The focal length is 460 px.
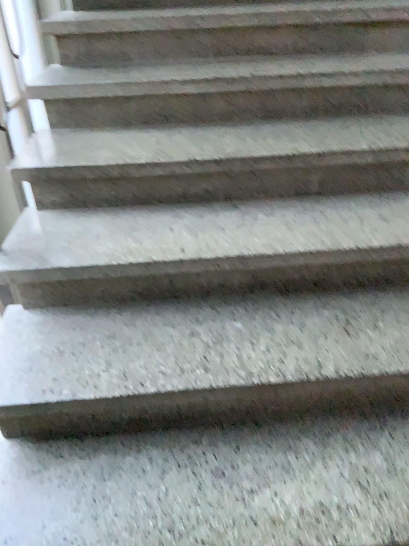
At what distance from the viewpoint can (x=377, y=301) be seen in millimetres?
1316

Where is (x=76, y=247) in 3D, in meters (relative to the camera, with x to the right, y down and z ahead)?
(-0.36, -0.06, 1.30)

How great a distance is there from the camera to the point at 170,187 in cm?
147

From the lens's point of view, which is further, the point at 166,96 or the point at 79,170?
the point at 166,96

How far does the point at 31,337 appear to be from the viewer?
124 cm

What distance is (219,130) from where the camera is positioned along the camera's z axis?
63.3 inches

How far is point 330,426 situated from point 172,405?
1.31 ft

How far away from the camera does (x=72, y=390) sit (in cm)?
107

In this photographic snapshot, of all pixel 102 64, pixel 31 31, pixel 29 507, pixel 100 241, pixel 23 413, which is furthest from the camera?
pixel 102 64

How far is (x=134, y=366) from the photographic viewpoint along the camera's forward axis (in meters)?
1.13

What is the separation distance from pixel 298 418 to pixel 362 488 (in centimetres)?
21

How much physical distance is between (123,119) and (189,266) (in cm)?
71

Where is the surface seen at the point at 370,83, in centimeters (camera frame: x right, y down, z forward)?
(59, -64, 160)

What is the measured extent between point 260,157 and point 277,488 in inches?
36.8

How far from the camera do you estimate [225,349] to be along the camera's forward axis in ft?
3.81

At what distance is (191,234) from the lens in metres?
1.34

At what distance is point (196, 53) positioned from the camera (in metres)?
1.81

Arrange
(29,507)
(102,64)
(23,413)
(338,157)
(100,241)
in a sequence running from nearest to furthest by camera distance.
(29,507), (23,413), (100,241), (338,157), (102,64)

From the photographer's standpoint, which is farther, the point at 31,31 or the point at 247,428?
the point at 31,31

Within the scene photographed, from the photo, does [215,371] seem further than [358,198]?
No

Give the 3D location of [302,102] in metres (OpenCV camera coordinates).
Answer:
(0.35, -0.59, 1.63)

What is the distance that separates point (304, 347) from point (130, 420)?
48 cm

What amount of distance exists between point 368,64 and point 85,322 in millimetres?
1365
